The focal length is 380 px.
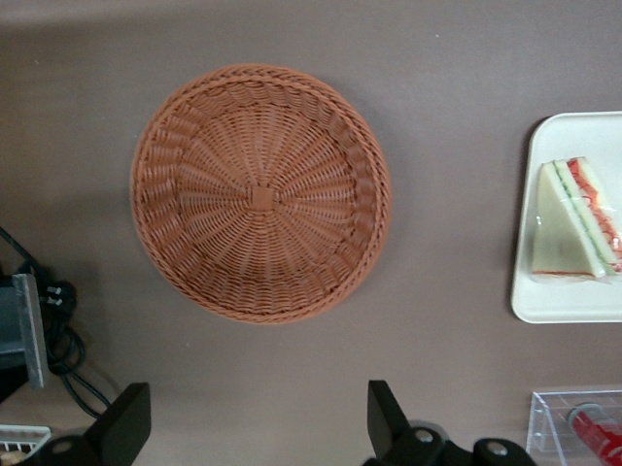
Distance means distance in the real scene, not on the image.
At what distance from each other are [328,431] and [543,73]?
55.4 centimetres

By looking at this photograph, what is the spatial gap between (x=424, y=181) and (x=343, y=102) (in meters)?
0.15

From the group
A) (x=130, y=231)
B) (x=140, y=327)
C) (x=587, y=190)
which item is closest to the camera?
(x=587, y=190)

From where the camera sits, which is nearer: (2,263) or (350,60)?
(350,60)

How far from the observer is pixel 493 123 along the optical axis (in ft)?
1.45

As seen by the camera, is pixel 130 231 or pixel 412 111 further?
pixel 130 231

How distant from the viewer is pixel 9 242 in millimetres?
500

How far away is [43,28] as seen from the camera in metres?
0.43

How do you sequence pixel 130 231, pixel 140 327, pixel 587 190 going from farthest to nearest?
pixel 140 327 > pixel 130 231 > pixel 587 190

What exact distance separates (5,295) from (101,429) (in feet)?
1.59

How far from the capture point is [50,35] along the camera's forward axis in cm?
43.3

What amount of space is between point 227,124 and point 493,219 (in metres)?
0.34

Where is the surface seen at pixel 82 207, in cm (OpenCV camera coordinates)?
(-30.1, -4.0, 48.6)

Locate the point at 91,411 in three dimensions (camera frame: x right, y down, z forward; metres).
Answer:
(-0.337, 0.263, 0.568)

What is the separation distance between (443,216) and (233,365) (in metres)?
0.36

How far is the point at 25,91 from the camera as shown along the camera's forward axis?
45.1 cm

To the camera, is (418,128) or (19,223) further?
(19,223)

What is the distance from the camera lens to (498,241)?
1.571 ft

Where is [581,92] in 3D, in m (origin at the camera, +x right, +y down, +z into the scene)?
(0.306, -0.166, 0.428)

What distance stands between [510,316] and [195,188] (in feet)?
1.46

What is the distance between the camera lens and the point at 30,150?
0.47 meters

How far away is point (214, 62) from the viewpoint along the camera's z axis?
17.06 inches

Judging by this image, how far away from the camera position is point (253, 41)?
1.398ft
